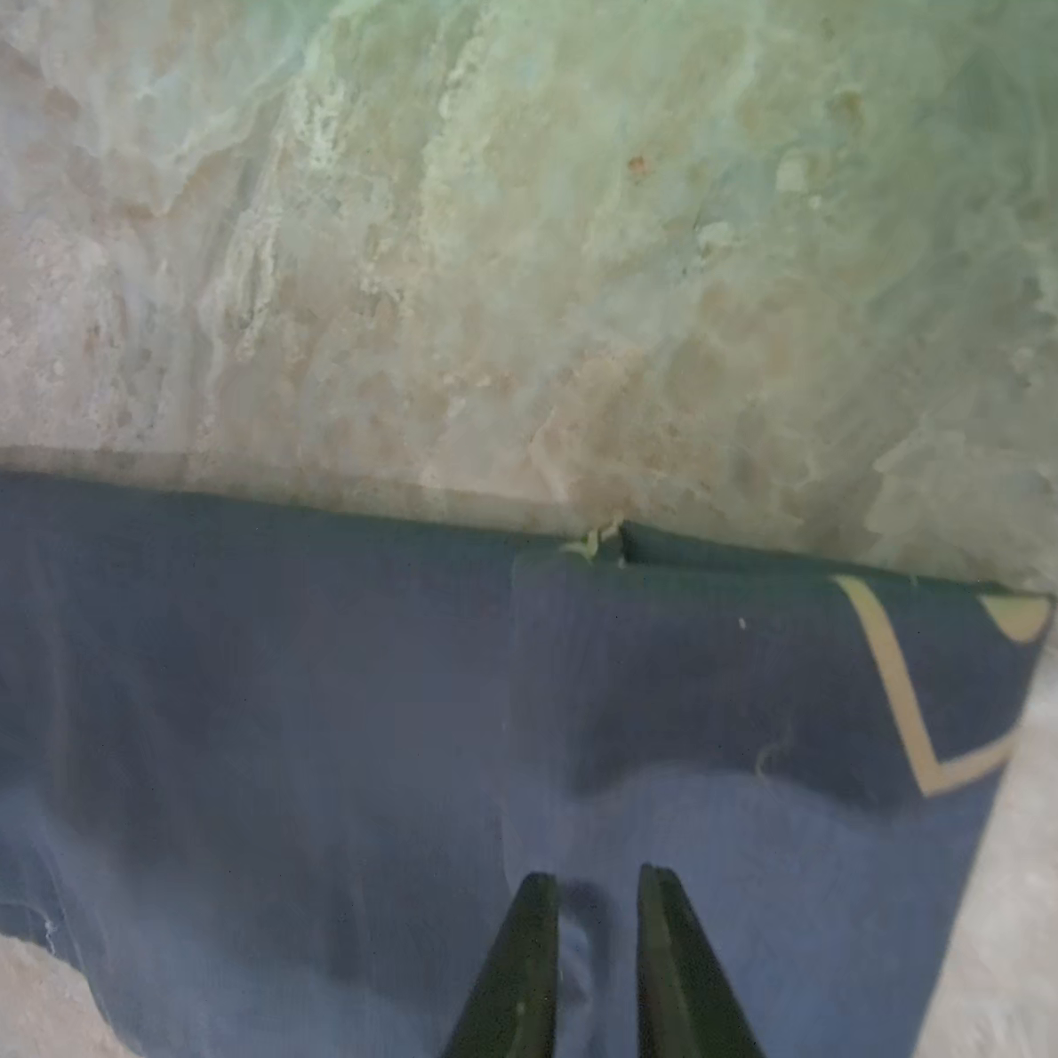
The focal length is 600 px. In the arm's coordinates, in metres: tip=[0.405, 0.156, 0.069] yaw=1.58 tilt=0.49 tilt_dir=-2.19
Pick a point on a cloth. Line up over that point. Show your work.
Cloth: pixel (240, 737)
Going straight down, the gripper lands at: (677, 761)
Offset right in the image ≈ -0.143 m
Offset up in the image ≈ -0.025 m (measured parallel to the ground, though from here the point appears above the landing spot)
Image right, in the arm's axes = (cos(yaw), sin(yaw)) = (cos(1.58), sin(1.58)) = (-0.009, 1.000)
Image up, in the arm's axes = (-sin(yaw), cos(yaw)) = (-1.000, -0.009)
Move = offset right · image right + offset up · image up = -0.143 · (-0.009, 1.000) + (-0.025) · (-1.000, -0.009) = (0.026, -0.143) m
Target = tip + move = (0.405, 0.156) + (0.026, -0.143) = (0.431, 0.013) m
Length of the move = √(0.026² + (-0.143)²) = 0.145 m
Lined up to begin with (within 0.02 m)? 0.145 ≥ 0.02, so no
